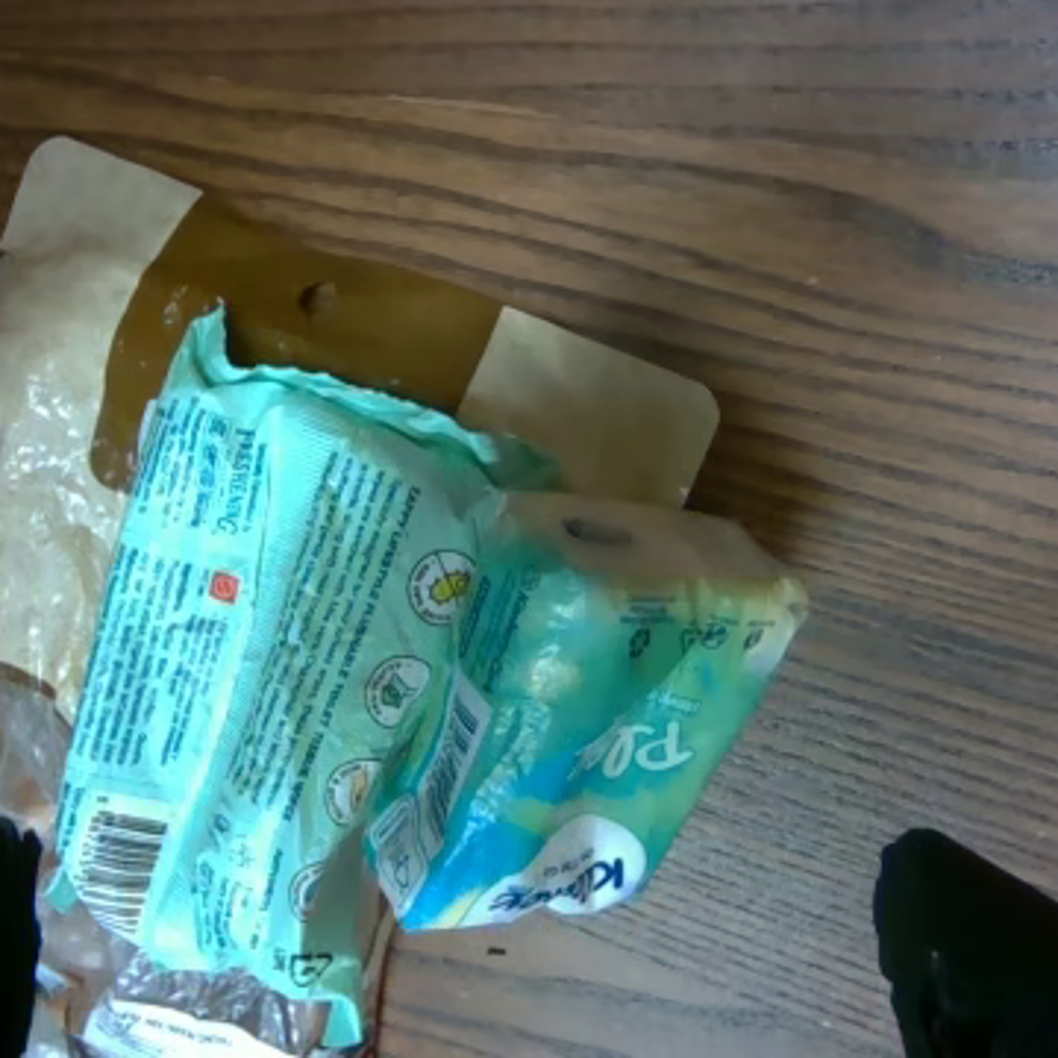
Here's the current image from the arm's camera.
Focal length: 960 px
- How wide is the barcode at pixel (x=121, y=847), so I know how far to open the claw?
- 0.5 in.
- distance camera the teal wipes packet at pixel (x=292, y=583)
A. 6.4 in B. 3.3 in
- A. 6.4 in
